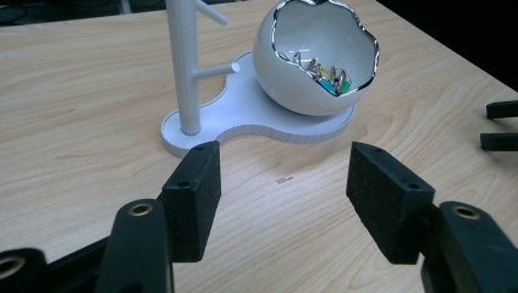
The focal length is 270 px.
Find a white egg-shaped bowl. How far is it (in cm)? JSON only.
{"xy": [313, 27], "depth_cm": 32.5}
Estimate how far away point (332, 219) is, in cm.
25.1
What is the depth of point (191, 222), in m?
0.07
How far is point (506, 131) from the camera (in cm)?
38.0
